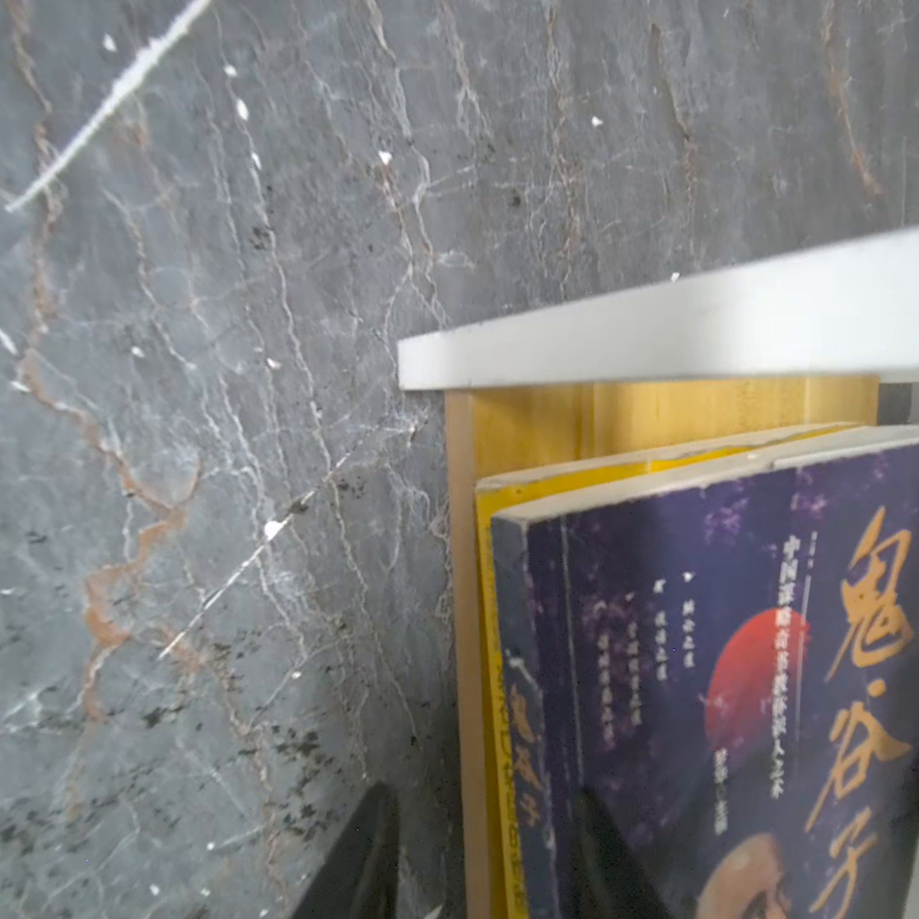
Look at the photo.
TCP lateral offset to the portrait book seen at (796, 686) - right by 71 millimeters
axial distance tip to the portrait book seen at (796, 686) - 34 millimeters
